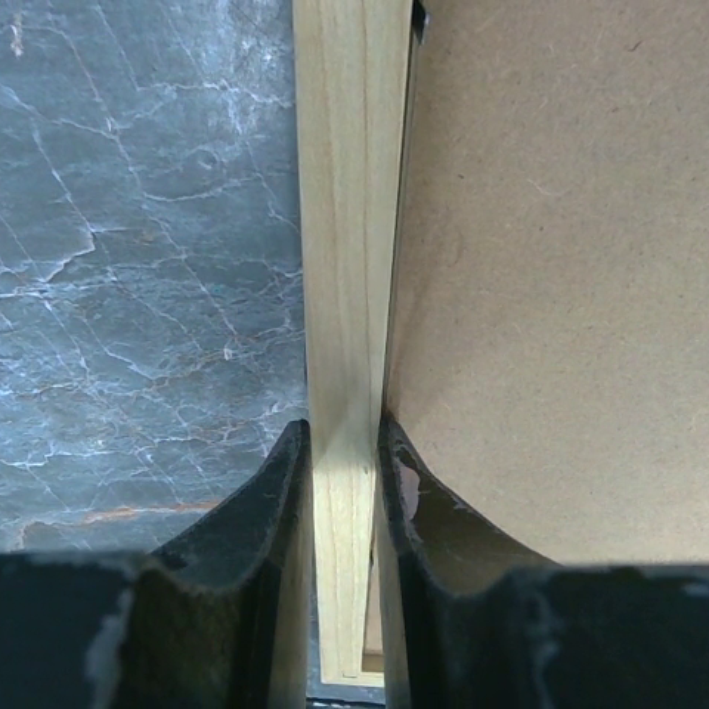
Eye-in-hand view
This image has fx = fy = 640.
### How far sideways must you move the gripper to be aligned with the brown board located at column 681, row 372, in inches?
right by 2.7 in

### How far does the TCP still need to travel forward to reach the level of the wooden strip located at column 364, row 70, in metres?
0.006 m

